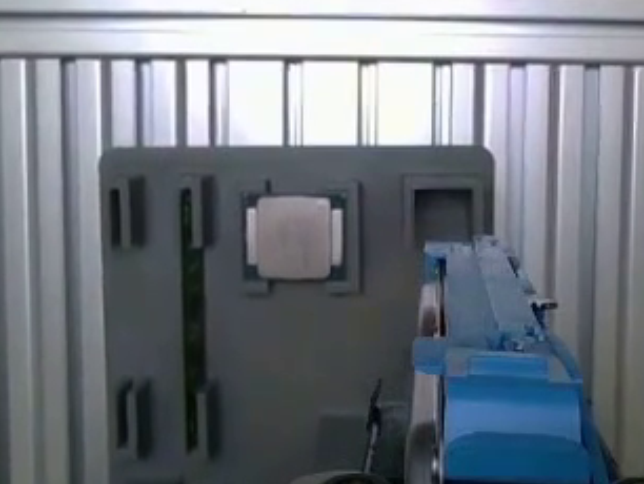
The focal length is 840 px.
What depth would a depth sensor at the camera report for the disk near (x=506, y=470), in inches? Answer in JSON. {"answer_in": 4.4}
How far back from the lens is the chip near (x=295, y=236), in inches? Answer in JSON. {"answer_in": 16.8}
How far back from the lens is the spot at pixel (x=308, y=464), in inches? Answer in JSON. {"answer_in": 17.9}
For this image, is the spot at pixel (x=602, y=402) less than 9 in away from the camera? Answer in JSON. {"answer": false}
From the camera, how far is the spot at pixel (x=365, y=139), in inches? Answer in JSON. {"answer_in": 17.2}
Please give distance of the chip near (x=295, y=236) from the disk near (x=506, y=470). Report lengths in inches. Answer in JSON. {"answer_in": 12.5}
